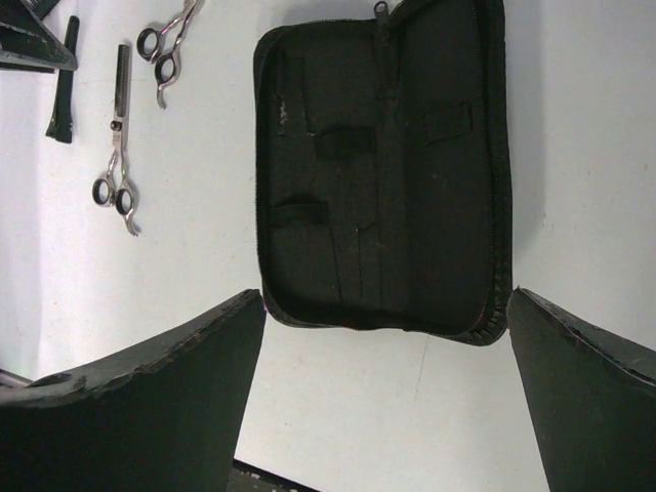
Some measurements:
If a vertical line swept across the image from left to right, which would it hit last: the scissors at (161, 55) or the black pouch?
the black pouch

Which answer, right or left, is the true side of the gripper where the scissors sits in the camera view?
left

